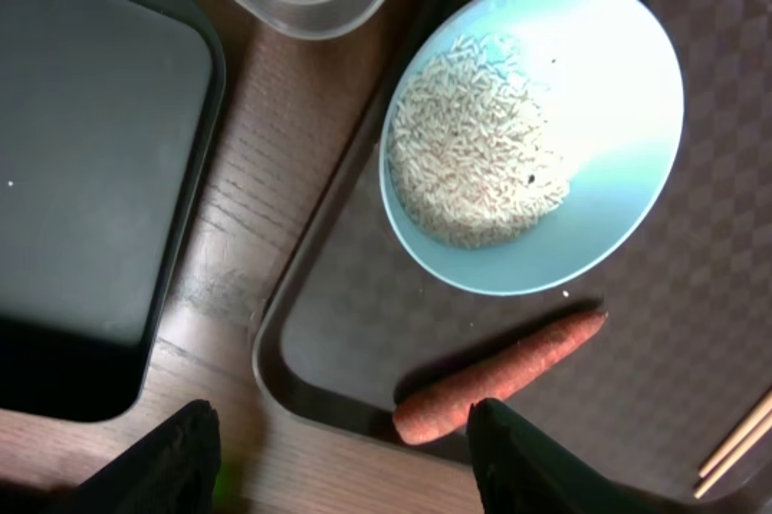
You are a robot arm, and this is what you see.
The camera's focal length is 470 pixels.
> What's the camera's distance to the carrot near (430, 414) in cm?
around 25.4 cm
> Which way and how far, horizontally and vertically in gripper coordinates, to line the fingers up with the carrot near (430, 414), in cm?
right 5.0 cm, then down 11.5 cm
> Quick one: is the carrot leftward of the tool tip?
no
